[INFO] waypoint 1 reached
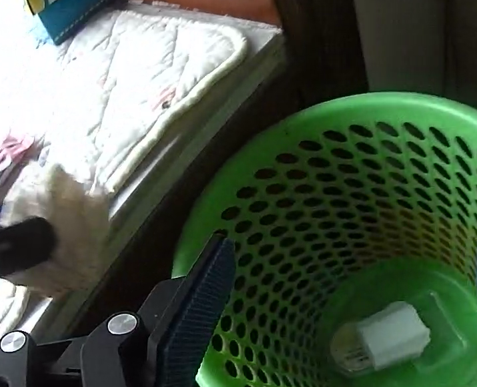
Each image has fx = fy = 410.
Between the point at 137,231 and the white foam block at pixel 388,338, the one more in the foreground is the point at 137,231.
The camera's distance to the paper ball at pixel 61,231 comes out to 16.6cm.
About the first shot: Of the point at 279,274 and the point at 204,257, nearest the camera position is the point at 204,257.
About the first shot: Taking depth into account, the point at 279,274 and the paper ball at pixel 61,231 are 26.4cm apart.
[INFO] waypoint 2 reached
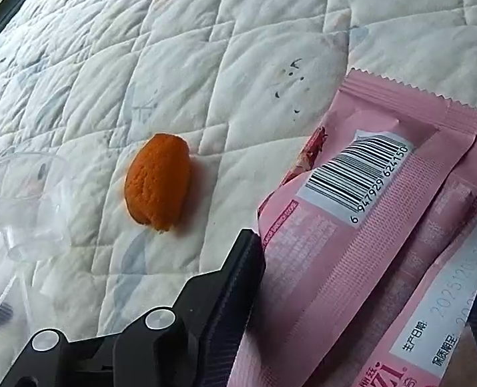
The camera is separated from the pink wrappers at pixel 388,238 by 9.7cm.
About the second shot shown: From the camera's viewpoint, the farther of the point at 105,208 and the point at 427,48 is the point at 105,208.
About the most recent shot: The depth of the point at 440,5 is 17.5cm.
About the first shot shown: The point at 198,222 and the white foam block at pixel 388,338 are 21.5cm apart.
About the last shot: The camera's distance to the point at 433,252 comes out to 9.3cm.
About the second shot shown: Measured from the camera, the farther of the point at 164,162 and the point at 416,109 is the point at 164,162.
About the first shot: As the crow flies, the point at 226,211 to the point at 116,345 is 27.2cm.
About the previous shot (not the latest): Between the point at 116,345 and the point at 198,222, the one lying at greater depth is the point at 198,222.
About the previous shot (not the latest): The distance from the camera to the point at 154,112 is 31.1cm.
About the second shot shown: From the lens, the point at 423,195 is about 9.8cm away.
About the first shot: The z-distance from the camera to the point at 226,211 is 35.0cm.
